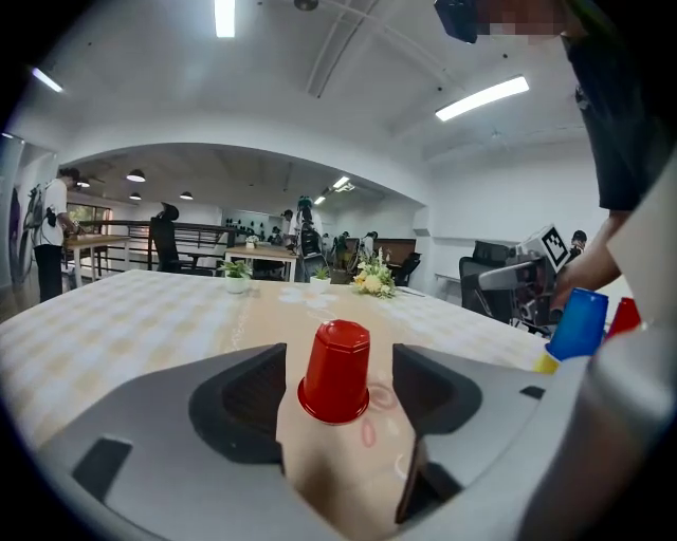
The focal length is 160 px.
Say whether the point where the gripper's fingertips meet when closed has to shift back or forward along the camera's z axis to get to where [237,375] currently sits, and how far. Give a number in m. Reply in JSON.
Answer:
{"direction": "back", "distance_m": 0.064}

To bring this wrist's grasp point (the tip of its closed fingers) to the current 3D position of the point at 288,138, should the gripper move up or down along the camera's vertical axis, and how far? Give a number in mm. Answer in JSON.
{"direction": "up", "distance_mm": 1982}

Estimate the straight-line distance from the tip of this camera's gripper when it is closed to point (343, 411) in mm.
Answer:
72

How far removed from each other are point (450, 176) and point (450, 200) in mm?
523

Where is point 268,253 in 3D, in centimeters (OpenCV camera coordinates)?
(-85.4, -19.8, 177.7)

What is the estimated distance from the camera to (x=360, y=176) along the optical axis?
244.7 centimetres

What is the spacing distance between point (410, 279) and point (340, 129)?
3.339m

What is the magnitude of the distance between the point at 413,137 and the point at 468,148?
1.093 meters

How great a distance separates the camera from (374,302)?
486 millimetres

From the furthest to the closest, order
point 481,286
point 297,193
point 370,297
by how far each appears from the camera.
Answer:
point 297,193, point 370,297, point 481,286

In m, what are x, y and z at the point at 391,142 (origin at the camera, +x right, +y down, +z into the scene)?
(0.986, -2.490, 2.548)

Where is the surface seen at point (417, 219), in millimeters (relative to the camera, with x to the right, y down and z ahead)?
(1716, -1145, 3324)

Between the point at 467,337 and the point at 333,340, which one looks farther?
the point at 467,337

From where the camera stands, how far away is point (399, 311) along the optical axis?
43.8 centimetres

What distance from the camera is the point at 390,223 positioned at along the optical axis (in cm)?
439.0

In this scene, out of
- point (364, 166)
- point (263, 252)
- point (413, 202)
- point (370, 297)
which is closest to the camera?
point (370, 297)

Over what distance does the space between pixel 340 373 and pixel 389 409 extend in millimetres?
80

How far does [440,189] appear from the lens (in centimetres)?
288.4

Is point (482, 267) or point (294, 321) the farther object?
point (482, 267)

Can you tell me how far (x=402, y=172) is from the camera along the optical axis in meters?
2.735

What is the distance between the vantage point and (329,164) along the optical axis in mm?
2203

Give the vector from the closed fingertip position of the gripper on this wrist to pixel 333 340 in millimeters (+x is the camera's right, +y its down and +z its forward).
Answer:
(-14, 2, 9)

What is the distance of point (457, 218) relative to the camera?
2581mm

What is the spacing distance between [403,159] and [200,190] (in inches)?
240.49

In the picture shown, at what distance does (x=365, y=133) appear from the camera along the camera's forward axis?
2.328 metres

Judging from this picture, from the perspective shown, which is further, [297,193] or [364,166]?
[297,193]

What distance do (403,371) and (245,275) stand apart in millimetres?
404
